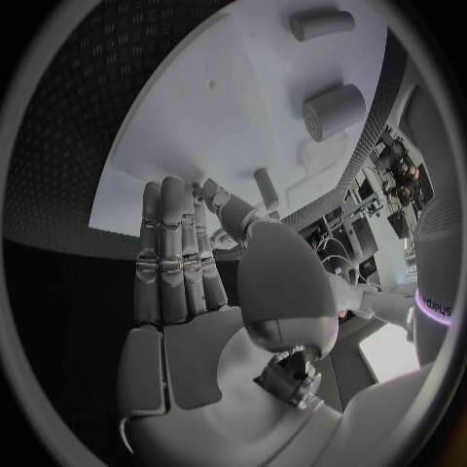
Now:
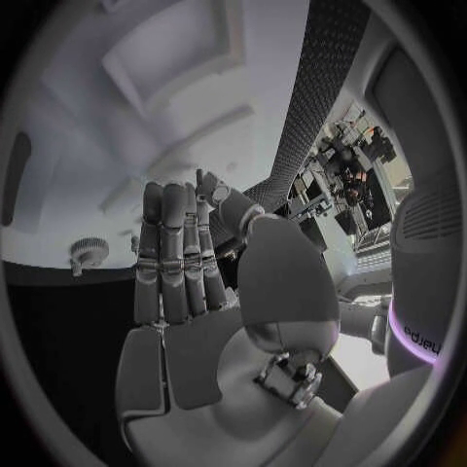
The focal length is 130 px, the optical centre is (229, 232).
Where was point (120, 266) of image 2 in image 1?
[225, 248]
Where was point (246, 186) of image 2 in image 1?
[320, 195]
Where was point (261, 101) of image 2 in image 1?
[339, 157]
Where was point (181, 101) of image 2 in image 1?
[313, 164]
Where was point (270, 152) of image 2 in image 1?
[338, 175]
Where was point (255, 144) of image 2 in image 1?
[332, 174]
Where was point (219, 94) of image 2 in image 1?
[326, 160]
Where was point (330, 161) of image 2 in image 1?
[381, 157]
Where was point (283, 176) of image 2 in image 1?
[342, 186]
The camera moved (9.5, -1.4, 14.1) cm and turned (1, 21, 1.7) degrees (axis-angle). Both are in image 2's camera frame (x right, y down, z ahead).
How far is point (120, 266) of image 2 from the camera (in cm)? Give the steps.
In image 1: (225, 248)
Lens distortion: too large to triangulate
Estimated depth: about 23.3 cm
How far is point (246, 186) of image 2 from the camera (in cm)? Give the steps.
In image 1: (320, 195)
Lens distortion: too large to triangulate
Estimated depth: about 24.3 cm
